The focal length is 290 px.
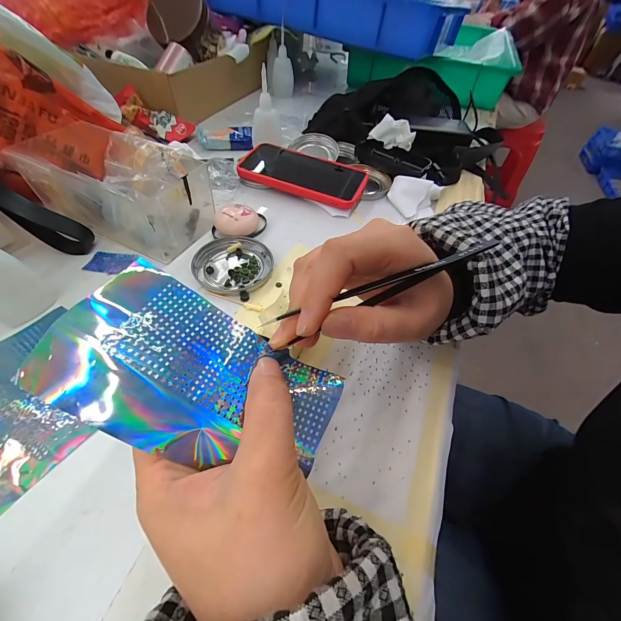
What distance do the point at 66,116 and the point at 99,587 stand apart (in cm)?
42.0

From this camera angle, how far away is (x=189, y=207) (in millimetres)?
293

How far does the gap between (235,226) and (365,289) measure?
9.86 inches

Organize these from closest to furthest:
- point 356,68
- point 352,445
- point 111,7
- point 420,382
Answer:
point 352,445
point 420,382
point 111,7
point 356,68

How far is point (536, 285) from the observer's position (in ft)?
0.86

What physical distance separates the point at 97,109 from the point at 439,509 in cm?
53.1

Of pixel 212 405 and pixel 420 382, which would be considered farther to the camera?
pixel 420 382

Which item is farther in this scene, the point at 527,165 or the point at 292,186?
the point at 527,165

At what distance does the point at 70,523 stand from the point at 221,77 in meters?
0.66

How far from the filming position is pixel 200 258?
30.3 cm

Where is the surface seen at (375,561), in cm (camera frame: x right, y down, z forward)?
(2.2, 8.7, 10.0)

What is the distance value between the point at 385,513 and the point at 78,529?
0.18 meters

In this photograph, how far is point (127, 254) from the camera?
11.86 inches

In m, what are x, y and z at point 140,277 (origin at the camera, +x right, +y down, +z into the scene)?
(-0.083, -0.016, 0.141)

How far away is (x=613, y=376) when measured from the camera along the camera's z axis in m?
1.02

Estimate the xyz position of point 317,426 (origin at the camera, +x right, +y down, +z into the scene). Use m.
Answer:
(0.003, 0.058, 0.144)

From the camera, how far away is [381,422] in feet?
0.70

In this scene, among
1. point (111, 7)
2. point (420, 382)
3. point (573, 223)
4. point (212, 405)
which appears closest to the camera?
point (212, 405)

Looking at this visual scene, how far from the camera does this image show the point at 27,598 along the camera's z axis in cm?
14.7

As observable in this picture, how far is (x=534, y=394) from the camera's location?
3.692ft

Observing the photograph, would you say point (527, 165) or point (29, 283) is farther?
point (527, 165)

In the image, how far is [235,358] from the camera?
0.481 feet

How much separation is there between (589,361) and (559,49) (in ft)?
4.26
